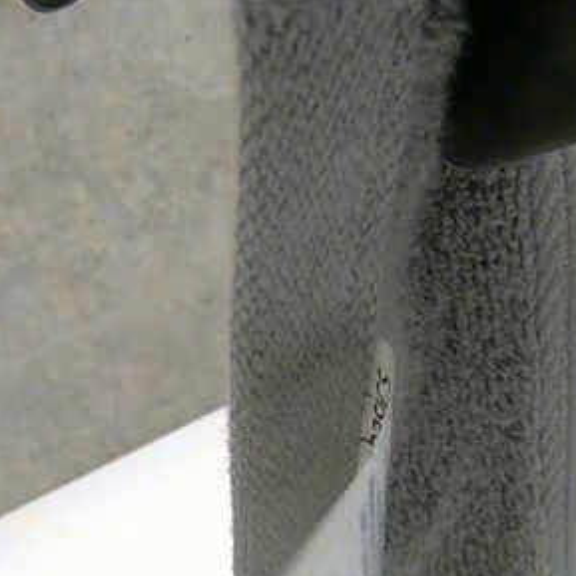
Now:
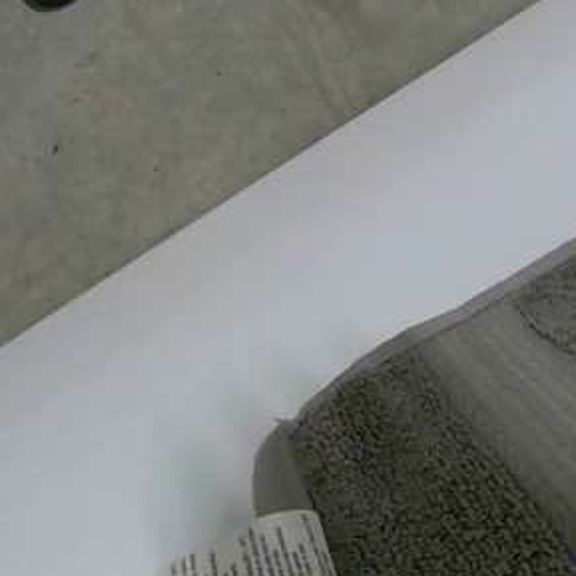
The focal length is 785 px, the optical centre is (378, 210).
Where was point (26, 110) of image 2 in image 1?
[188, 268]
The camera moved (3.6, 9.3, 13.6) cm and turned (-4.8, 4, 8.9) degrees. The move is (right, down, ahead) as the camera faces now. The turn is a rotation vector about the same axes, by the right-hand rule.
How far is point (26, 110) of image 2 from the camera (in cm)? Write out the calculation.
In image 1: (188, 268)
Lens distortion: small
Without the rotation = (188, 268) rotated by (4.8, -4, -8.9) degrees = (136, 236)
Shift in y = 236 − 110 = 126 px
Pixels from centre = 236 − 210 = 26 px
Depth = (focal length × move down − pixels from centre × move ahead) / shift = (785 × 9.3 − 26 × 13.6) / 126 = (7300.5 − 353.6) / 126 = 6946.9 / 126 = 55.1 cm
